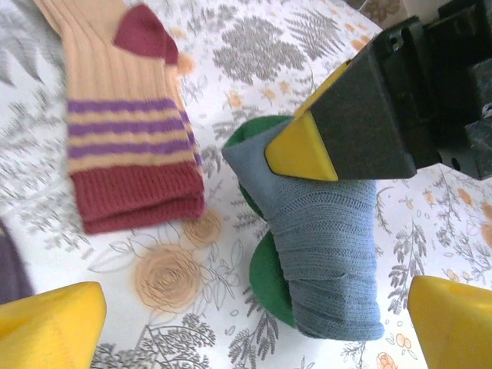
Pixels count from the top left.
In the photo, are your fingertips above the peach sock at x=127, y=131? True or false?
False
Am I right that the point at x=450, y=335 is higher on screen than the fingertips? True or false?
False
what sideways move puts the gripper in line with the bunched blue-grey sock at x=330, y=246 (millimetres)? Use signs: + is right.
+38
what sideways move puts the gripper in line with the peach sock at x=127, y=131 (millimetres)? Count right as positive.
-90
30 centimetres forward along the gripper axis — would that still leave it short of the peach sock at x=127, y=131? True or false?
False
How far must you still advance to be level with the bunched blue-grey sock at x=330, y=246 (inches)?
1.9
